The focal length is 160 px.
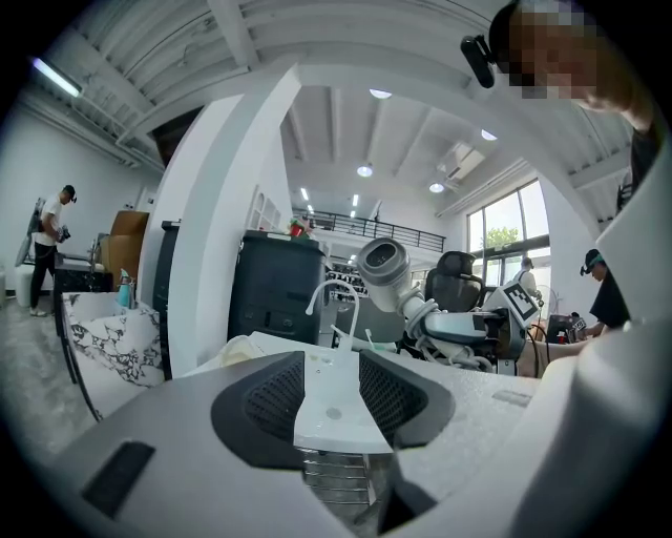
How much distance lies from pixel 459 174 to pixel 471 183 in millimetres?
599

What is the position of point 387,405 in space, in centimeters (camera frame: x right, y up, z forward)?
(2.9, -7.1, 6.6)

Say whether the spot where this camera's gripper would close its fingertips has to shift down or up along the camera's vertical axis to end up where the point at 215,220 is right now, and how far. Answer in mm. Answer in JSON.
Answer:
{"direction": "up", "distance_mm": 273}

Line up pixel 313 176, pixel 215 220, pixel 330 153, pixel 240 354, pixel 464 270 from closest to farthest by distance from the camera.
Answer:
pixel 240 354 → pixel 215 220 → pixel 464 270 → pixel 330 153 → pixel 313 176

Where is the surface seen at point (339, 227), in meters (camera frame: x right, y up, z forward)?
(0.277, 1.909, 7.000)

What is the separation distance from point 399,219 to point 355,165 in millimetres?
2925

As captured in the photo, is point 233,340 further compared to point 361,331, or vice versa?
point 361,331

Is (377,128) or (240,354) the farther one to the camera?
(377,128)

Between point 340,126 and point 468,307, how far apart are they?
19.788 ft

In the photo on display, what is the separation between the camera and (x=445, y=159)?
14.088ft

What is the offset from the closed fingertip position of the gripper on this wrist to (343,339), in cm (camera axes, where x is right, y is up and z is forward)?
(3.7, -24.9, 53.9)

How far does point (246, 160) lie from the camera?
0.674m

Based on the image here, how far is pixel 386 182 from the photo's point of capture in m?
5.970

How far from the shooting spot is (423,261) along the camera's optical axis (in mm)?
6339

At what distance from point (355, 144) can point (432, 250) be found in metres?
5.324

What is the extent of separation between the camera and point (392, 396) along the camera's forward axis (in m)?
0.064

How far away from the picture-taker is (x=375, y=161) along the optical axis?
5287 mm

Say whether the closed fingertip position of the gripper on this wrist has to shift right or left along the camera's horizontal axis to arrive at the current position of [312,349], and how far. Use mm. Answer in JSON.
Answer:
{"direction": "left", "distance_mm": 108}

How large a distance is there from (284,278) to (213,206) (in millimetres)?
508

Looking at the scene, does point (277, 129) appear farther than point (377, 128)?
No

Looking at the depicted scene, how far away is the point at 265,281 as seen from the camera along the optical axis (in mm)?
862

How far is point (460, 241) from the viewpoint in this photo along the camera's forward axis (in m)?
5.488

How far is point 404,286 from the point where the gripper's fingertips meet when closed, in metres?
0.149

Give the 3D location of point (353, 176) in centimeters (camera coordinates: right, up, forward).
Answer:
(80.4, 381.2, 586.5)

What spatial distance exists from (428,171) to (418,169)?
0.468m

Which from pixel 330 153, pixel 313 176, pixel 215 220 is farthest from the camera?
pixel 313 176

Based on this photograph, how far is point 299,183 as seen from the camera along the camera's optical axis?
6.119 metres
